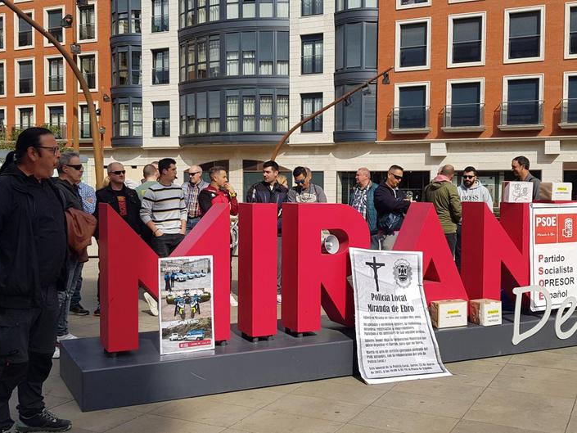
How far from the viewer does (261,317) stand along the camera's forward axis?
16.0 feet

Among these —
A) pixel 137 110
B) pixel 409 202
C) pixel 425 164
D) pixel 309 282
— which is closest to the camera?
pixel 309 282

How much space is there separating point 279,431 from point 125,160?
3548 cm

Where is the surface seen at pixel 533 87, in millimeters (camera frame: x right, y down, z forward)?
(11653, -6159, 28853)

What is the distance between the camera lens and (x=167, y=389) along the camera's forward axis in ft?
14.4

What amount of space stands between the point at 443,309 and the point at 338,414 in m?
1.69

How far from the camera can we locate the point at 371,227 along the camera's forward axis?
313 inches

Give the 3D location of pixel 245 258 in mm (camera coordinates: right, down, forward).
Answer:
(-353, 339, 4912)

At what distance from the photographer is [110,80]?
125ft

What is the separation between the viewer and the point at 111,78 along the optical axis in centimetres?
3815

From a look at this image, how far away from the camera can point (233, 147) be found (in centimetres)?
3448

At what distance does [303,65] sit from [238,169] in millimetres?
6813

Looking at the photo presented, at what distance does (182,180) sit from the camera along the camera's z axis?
35.7 m

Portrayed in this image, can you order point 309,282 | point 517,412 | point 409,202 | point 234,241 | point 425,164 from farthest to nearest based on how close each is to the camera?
point 425,164, point 234,241, point 409,202, point 309,282, point 517,412

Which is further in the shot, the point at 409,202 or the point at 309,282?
the point at 409,202

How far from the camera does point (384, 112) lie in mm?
31594

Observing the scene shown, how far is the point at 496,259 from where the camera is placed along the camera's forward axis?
572 centimetres

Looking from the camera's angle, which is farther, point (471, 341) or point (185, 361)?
point (471, 341)

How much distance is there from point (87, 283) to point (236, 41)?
26193mm

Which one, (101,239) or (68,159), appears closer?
(101,239)

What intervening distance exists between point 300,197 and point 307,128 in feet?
82.8

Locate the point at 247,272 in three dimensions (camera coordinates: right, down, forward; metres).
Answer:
(-0.33, 0.46, 4.90)

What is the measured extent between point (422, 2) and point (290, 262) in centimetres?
2842
